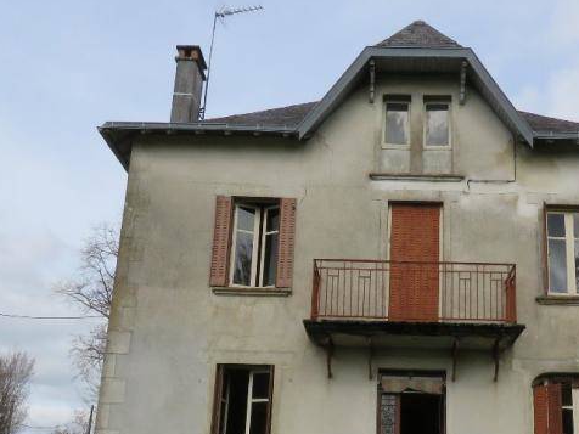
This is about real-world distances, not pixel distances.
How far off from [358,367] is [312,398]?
977 mm

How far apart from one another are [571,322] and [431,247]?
9.59ft

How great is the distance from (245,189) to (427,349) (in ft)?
15.2

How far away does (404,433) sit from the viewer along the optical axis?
17396 millimetres

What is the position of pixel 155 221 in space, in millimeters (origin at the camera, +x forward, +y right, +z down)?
(14743, -2465, 124)

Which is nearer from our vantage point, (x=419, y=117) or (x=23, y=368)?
(x=419, y=117)

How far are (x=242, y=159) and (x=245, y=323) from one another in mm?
3248

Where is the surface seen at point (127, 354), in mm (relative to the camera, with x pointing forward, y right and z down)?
(13854, -2851, 2475)

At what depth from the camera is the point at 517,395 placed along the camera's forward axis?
1286 cm

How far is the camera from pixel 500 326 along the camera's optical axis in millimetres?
12240

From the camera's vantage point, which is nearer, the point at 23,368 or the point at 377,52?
the point at 377,52

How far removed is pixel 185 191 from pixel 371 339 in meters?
4.61

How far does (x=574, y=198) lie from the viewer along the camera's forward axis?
1402 cm

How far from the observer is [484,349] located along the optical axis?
13141 millimetres

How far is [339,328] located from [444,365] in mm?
2143

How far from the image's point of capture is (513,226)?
1395 centimetres

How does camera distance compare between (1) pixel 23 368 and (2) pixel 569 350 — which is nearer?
(2) pixel 569 350

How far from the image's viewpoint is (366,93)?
50.0ft

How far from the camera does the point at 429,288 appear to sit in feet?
44.7

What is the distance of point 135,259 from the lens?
47.5 ft

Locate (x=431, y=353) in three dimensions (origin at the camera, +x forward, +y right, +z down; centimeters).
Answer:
(1326, 255, 244)
